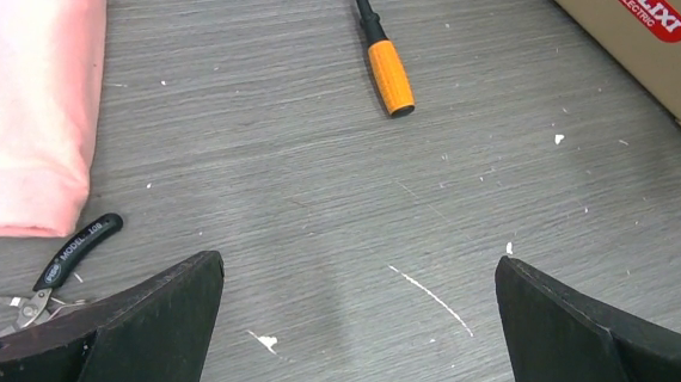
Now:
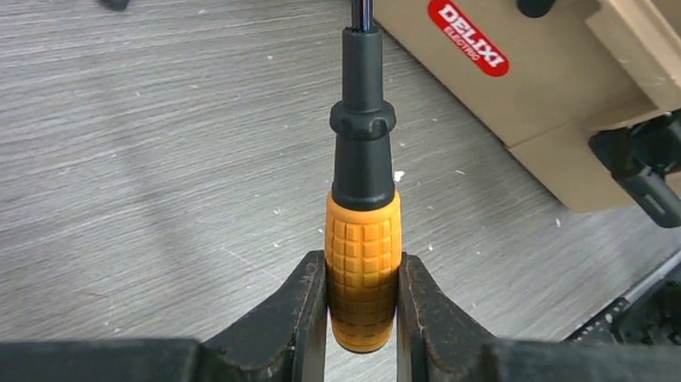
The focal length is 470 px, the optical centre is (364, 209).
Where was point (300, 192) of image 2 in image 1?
[465, 143]
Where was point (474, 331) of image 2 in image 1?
on the gripper
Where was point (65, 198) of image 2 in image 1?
[283, 127]
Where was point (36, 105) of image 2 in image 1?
[269, 55]
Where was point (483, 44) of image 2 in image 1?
[660, 8]
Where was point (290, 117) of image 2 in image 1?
[462, 77]
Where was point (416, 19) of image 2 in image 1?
out of view
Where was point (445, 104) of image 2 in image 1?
[611, 75]
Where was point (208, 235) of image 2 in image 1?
[386, 169]
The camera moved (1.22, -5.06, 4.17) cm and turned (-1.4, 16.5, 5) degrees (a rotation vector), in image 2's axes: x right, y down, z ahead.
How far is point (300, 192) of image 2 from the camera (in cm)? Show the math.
In image 1: (465, 143)
Lens distortion: small
Corrected for the turn = (465, 143) rotated by (1.4, -16.5, -5) degrees = (322, 130)
Shift in y = 130 − 192 = -62 px
Pixels from centre = 130 − 209 = -79 px
Depth = (focal length × move down − pixels from centre × move ahead) / shift = (470 × (-5.06) − (-79) × 4.17) / (-62) = (-2378.2 − (-329.43)) / (-62) = -2048.77 / (-62) = 33.0 cm
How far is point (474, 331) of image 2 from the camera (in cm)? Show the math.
In image 1: it moves with the camera, so can't triangulate
Depth ≈ 8.6 cm
